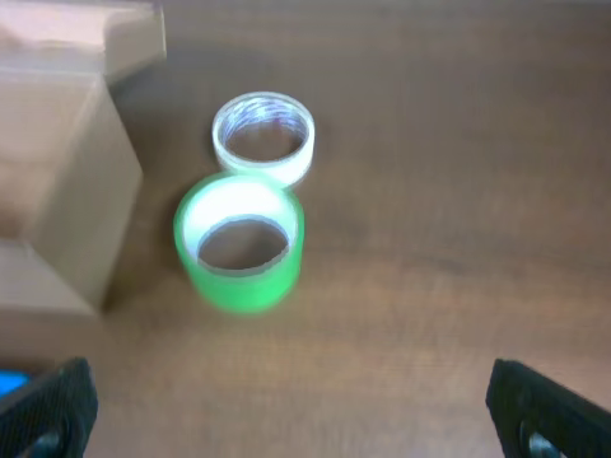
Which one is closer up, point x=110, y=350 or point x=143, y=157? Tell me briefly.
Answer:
Point x=110, y=350.
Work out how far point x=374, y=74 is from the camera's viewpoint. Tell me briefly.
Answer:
Estimated at 0.444 m.
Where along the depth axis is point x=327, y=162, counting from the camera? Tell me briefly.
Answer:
Looks like 0.380 m.
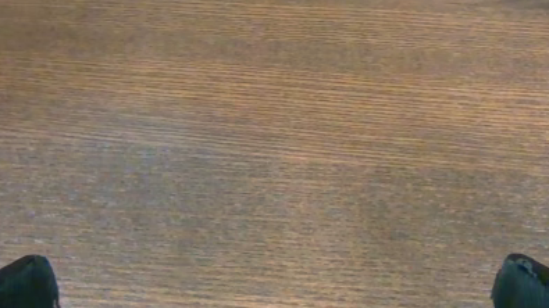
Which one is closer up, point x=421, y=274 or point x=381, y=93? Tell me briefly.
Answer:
Point x=421, y=274.
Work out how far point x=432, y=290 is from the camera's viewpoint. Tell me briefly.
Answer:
Estimated at 0.190 m.
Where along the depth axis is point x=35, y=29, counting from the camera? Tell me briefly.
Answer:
Looks like 0.259 m.
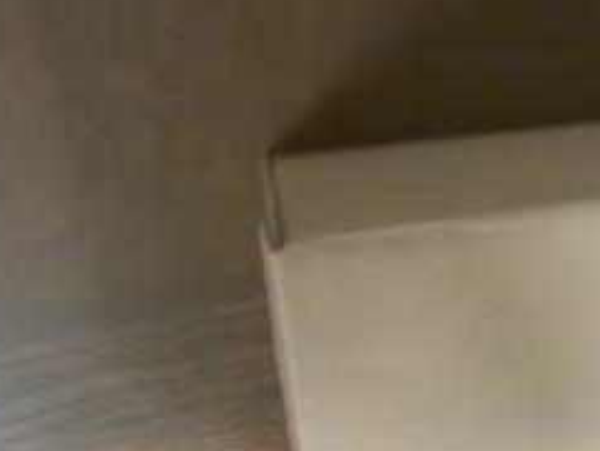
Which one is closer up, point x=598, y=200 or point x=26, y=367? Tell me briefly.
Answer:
Point x=598, y=200.
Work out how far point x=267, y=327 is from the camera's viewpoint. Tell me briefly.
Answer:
Estimated at 0.279 m.
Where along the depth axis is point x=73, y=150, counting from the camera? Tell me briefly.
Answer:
Looks like 0.261 m.
